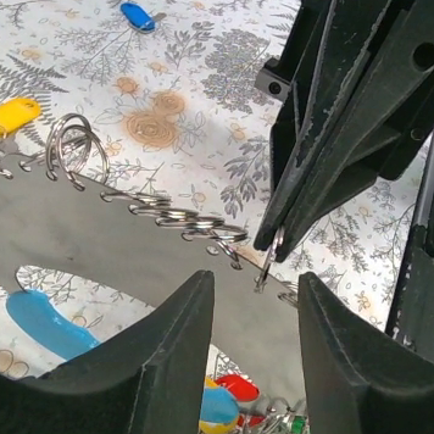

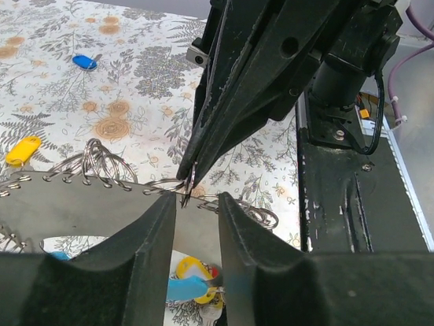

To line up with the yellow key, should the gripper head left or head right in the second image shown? Left.
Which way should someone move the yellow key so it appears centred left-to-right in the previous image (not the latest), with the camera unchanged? Right.
